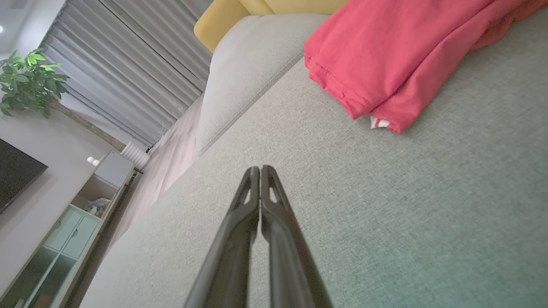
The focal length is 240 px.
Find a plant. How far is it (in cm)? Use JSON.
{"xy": [28, 82], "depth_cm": 255.7}
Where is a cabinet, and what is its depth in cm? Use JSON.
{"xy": [76, 231], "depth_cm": 200.7}
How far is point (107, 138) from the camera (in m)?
3.221
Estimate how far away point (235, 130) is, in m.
0.412
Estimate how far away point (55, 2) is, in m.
2.899
